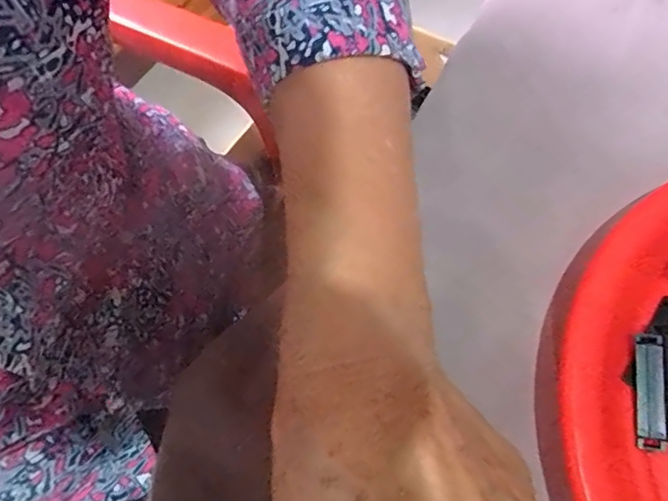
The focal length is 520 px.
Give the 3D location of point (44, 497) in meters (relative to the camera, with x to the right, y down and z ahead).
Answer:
(-0.144, 0.123, 0.261)

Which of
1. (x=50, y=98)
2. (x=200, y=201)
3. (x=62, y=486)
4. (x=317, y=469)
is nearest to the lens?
(x=317, y=469)

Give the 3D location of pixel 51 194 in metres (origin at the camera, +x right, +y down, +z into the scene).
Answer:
(-0.110, -0.022, 0.204)

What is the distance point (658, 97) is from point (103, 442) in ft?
1.22

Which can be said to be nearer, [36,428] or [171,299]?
[36,428]

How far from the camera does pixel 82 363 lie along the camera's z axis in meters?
0.24

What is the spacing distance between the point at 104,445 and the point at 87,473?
0.74 inches

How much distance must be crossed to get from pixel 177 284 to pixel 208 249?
40 millimetres

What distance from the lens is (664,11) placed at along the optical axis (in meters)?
0.31

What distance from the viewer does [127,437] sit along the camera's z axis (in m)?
0.29

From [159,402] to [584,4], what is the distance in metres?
0.35

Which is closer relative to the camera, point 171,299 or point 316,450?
point 316,450

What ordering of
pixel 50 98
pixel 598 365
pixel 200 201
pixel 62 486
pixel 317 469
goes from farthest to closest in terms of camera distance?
pixel 200 201 → pixel 62 486 → pixel 598 365 → pixel 50 98 → pixel 317 469

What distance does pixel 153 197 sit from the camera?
30.2 cm

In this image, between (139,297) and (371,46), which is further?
(139,297)

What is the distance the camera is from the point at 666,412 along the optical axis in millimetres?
207

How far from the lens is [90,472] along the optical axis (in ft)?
0.92

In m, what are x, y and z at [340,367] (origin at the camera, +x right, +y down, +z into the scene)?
(0.002, 0.034, 0.148)

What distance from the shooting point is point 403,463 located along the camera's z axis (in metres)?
0.14

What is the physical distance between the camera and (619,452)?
7.86 inches

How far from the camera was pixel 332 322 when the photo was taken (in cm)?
15.2

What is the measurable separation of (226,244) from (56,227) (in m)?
0.14
